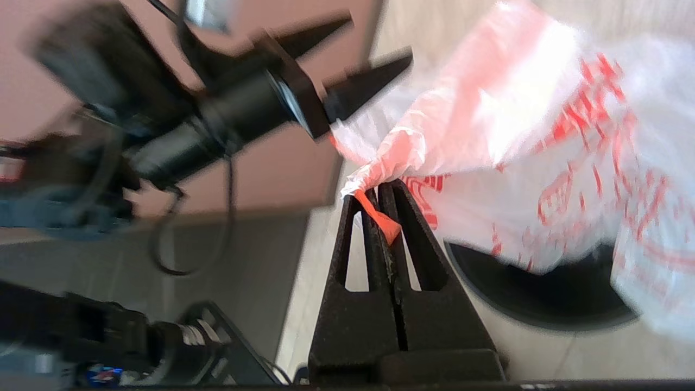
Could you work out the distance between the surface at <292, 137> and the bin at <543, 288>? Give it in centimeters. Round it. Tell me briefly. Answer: Somewhere around 56 cm.
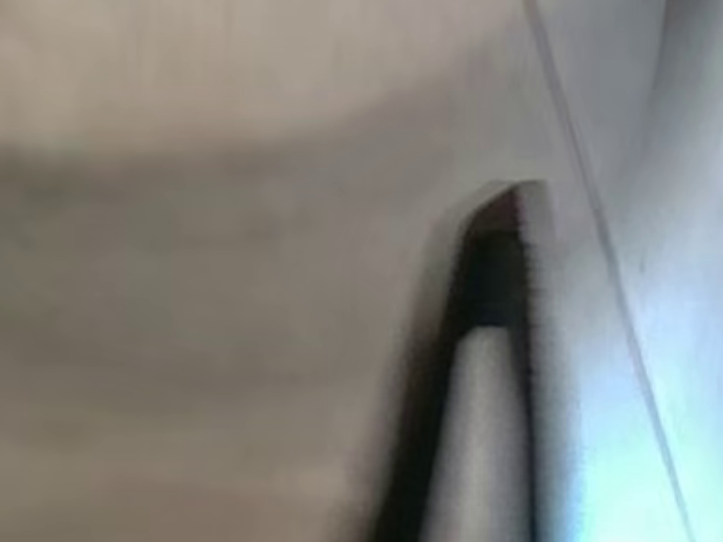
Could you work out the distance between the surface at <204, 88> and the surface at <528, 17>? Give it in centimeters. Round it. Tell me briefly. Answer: Somewhere around 8 cm.
